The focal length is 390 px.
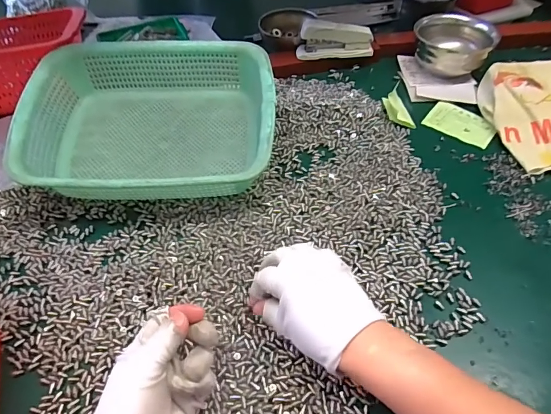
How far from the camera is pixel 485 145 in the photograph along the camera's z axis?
0.533 meters

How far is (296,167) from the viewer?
0.514 meters

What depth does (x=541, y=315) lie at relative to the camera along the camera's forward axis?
1.230 feet

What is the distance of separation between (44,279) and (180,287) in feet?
0.502

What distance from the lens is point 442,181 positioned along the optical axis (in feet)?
1.615

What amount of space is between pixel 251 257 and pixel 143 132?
0.781 feet

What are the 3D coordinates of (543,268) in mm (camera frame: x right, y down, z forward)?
(282, 65, 409)

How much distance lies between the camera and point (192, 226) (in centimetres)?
45.8

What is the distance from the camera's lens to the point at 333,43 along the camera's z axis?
0.639 m

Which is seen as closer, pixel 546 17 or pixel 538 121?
pixel 538 121

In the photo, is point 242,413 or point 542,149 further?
point 542,149

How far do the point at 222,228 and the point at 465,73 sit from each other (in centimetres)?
45.8

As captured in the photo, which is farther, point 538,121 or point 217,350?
point 538,121

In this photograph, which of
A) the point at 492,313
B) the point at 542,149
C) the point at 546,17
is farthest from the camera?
the point at 546,17

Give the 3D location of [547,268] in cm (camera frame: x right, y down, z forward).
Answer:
(28.6, 6.5, 40.8)

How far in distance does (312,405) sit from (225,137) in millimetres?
342

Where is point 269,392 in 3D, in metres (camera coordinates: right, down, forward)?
(-0.005, 0.160, 0.336)

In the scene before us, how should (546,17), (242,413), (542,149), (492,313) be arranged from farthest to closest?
1. (546,17)
2. (542,149)
3. (492,313)
4. (242,413)

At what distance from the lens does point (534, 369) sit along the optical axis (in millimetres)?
337

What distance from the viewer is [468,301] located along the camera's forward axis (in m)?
0.384

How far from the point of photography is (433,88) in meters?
0.617

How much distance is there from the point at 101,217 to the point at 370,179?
0.335 meters

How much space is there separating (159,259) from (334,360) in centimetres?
22.6
